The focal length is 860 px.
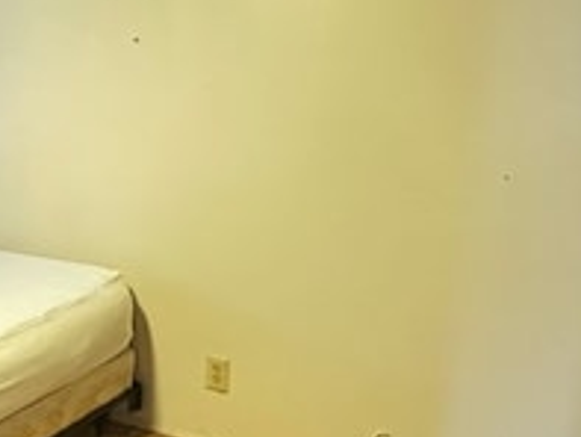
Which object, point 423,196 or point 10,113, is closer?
point 423,196

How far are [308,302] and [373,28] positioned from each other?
0.84 metres

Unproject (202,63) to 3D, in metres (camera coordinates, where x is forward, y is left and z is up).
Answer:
(2.73, 0.29, 0.49)

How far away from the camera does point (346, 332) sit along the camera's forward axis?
2.71m

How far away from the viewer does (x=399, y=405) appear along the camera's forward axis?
8.82ft

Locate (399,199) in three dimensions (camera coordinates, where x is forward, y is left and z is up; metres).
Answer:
(2.59, -0.28, 0.05)

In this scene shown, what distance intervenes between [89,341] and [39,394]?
27cm

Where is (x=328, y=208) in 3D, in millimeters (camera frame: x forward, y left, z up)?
(2662, -92, 31)

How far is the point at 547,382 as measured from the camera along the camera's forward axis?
2.54 m

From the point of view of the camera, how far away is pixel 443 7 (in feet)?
8.07

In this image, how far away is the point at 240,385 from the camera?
113 inches

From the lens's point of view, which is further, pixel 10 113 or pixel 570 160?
pixel 10 113

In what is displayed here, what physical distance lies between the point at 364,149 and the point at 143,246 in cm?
83

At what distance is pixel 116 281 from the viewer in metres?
2.82

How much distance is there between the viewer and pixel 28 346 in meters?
2.34

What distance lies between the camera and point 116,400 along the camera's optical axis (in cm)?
286

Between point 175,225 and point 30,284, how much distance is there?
0.53 meters

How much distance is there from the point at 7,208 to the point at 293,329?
119cm

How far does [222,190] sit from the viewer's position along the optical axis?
9.11 ft

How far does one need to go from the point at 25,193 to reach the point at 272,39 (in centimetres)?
111
